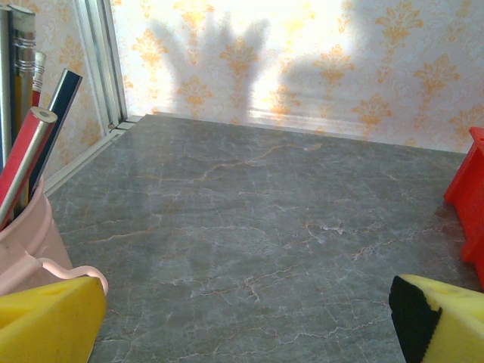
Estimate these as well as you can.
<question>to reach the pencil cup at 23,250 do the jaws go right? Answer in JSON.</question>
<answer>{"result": false}</answer>
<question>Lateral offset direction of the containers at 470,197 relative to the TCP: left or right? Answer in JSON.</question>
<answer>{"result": "right"}</answer>
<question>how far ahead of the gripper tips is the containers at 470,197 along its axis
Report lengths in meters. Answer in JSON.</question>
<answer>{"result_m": 0.189}</answer>
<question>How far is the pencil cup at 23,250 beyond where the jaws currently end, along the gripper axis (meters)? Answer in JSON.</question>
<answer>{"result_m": 0.024}</answer>
